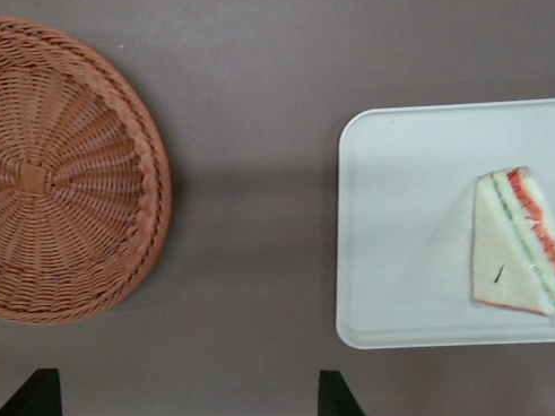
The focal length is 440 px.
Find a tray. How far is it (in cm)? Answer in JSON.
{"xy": [393, 295], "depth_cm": 49.2}
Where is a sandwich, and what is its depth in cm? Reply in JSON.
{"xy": [522, 247], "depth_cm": 40.1}
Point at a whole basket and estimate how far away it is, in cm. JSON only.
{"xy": [19, 173], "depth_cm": 45.3}
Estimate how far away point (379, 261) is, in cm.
47.9
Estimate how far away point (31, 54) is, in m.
0.39
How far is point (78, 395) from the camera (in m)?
0.55
